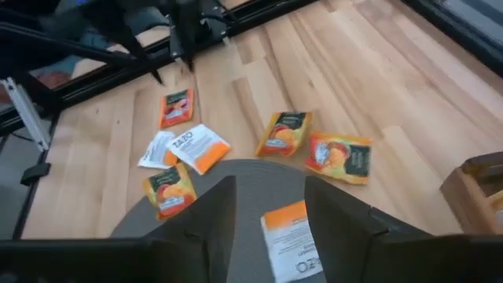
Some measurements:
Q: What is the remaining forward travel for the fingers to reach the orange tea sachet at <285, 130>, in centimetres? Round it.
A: About 24 cm.
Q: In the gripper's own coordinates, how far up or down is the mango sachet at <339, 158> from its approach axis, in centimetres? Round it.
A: The gripper's vertical error to the mango sachet at <339, 158>, expressed in its own frame, is 7 cm down.
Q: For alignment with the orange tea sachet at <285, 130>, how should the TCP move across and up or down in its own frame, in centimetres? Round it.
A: Shift 4 cm to the right and 5 cm down.
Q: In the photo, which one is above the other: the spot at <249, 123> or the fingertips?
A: The spot at <249, 123> appears above the fingertips in the photo.
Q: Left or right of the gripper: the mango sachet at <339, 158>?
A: Right, as far as I can tell.
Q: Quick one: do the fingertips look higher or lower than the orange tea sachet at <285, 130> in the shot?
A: The fingertips are lower in the shot.
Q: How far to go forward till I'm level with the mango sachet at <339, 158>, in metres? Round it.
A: 0.19 m in the pointing direction.
